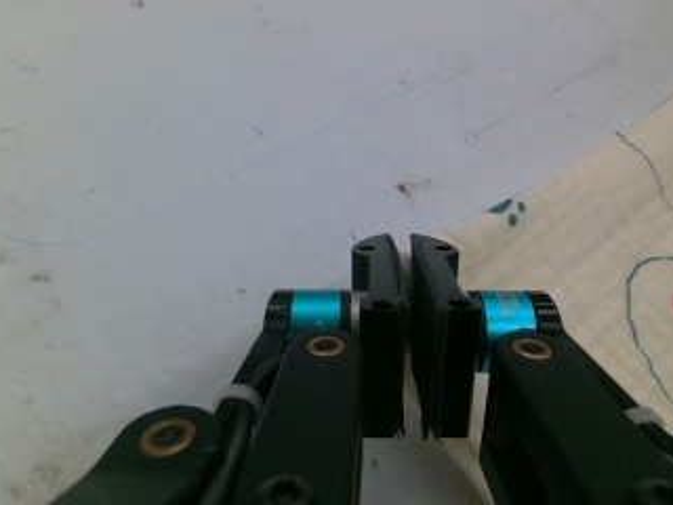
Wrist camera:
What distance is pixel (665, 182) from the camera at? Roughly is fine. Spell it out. One hundred sixty-six millimetres
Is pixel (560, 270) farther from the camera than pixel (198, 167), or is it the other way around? Pixel (198, 167)
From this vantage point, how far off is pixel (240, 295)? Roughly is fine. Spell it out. One hundred thirty-four millimetres
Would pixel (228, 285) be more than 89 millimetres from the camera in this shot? Yes
